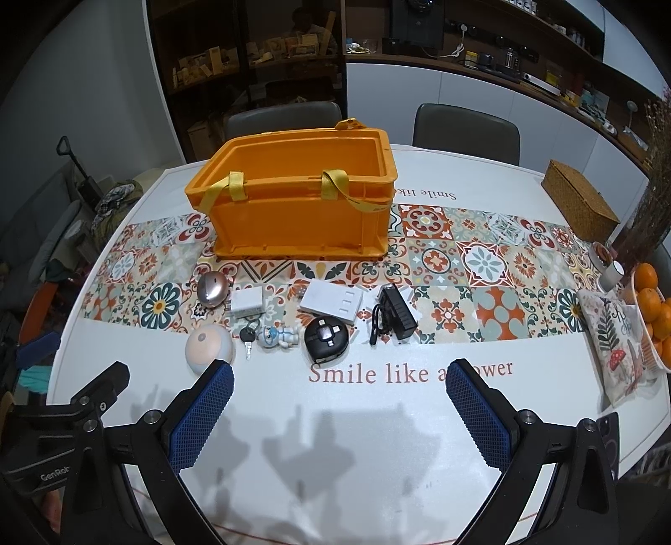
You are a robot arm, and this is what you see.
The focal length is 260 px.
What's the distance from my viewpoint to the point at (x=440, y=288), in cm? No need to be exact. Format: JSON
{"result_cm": 37}
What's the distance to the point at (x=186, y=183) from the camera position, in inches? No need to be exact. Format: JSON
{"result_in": 24}
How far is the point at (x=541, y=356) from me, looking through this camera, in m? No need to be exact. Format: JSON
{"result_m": 0.29}
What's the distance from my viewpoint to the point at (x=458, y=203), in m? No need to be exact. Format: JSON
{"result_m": 0.49}
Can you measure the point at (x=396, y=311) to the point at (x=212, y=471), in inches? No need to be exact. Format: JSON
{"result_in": 12}
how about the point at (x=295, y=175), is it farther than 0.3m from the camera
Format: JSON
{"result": true}
